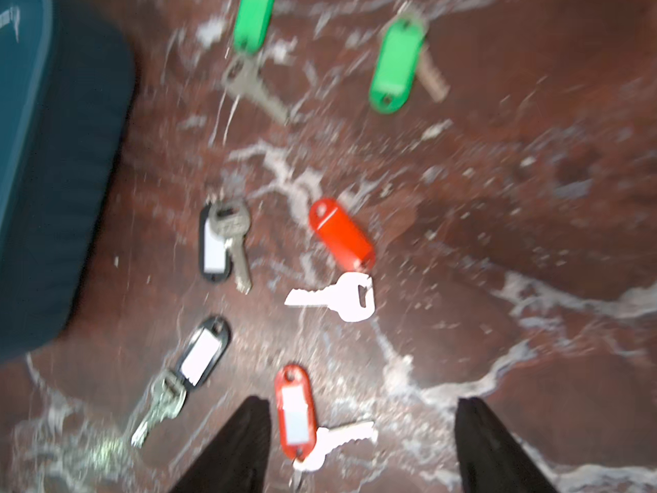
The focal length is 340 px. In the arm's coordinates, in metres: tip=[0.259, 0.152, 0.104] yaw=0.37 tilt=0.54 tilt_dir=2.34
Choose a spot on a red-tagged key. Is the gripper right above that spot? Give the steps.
Red-tagged key: pixel (294, 409)
Going straight down, the gripper lands at: (404, 316)
Offset right in the image ≈ -0.064 m
Offset up in the image ≈ -0.054 m
Image right, in the arm's axes = (cos(yaw), sin(yaw)) = (cos(0.37), sin(0.37)) = (0.932, 0.362)
Image up, in the arm's axes = (-sin(yaw), cos(yaw)) = (-0.362, 0.932)
Move = offset right * image right + offset up * image up = -0.064 * (0.932, 0.362) + (-0.054) * (-0.362, 0.932) = (-0.040, -0.073) m
Target = tip + move = (0.259, 0.152) + (-0.040, -0.073) = (0.219, 0.079) m
Length of the move = sqrt((-0.040)^2 + (-0.073)^2) = 0.083 m
Lined up (within 0.02 m)? 0.083 >= 0.02, so no
